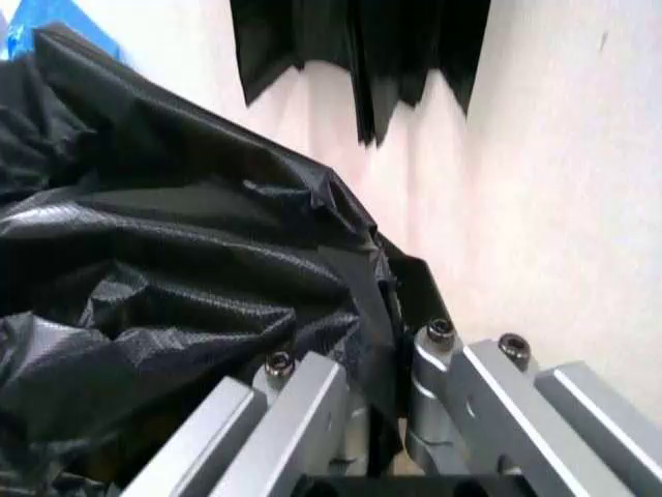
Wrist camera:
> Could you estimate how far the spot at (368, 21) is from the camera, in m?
approximately 0.238 m
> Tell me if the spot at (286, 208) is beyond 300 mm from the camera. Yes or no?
no
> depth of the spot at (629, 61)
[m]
approximately 0.258 m
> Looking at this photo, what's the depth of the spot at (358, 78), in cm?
approximately 25.5 cm
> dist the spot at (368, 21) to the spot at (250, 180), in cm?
approximately 15.3 cm
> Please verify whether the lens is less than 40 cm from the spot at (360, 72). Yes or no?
yes
